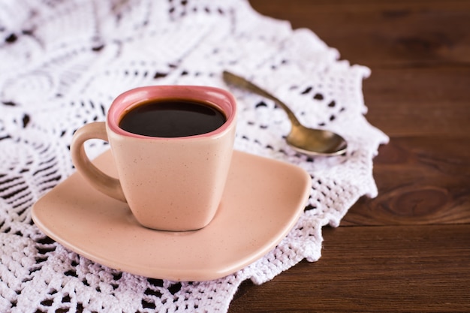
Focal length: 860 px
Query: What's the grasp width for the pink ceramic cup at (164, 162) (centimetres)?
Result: 7 centimetres
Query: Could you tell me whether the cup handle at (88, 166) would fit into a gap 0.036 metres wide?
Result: yes
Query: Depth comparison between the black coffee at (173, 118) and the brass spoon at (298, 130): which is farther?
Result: the brass spoon
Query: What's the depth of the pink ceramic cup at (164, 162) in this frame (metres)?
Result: 0.41 metres
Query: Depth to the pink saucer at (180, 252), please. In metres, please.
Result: 0.41 metres
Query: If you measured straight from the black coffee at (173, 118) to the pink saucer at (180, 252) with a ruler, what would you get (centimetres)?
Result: 7 centimetres
